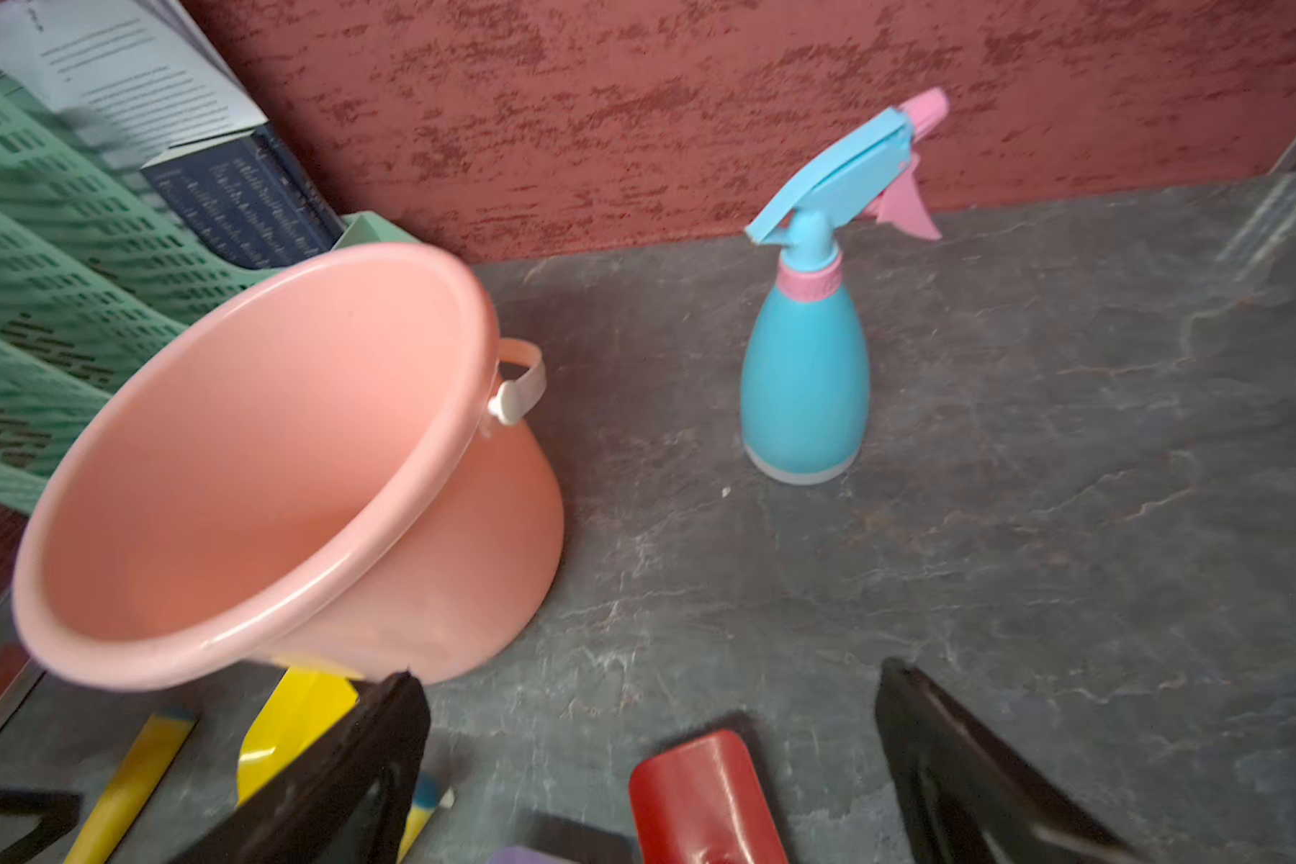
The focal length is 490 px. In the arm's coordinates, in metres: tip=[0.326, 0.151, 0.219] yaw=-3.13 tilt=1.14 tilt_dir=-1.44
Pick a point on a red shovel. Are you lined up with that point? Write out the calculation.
Red shovel: at (700, 805)
Going straight down, the gripper lands at: (742, 780)
Offset right in the picture ~ -0.023 m
Offset up in the picture ~ -0.010 m
Picture right, in the arm's axes = (cos(yaw), sin(yaw)) = (cos(-3.13), sin(-3.13)) = (-1.000, -0.012)
Picture up, in the arm's axes = (-sin(yaw), cos(yaw)) = (0.012, -1.000)
Move = offset right * picture right + offset up * picture up = -0.023 * (-1.000, -0.012) + (-0.010) * (0.012, -1.000) = (0.023, 0.010) m
Target = tip + move = (0.326, 0.151) + (0.023, 0.010) = (0.349, 0.161) m
Length of the move = sqrt(0.023**2 + 0.010**2) = 0.025 m
Lined up (within 0.02 m)? 0.025 >= 0.02, so no
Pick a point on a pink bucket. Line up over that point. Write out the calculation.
Pink bucket: at (302, 499)
Going straight down, the gripper lands at: (742, 780)
Offset right in the picture ~ -0.255 m
Offset up in the picture ~ 0.134 m
Picture right, in the arm's axes = (cos(yaw), sin(yaw)) = (cos(-3.13), sin(-3.13)) = (-1.000, -0.012)
Picture up, in the arm's axes = (-sin(yaw), cos(yaw)) = (0.012, -1.000)
Move = offset right * picture right + offset up * picture up = -0.255 * (-1.000, -0.012) + 0.134 * (0.012, -1.000) = (0.257, -0.131) m
Target = tip + move = (0.326, 0.151) + (0.257, -0.131) = (0.583, 0.020) m
Length of the move = sqrt(0.257**2 + (-0.131)**2) = 0.288 m
Lined up already (within 0.02 m)? 0.288 >= 0.02, so no
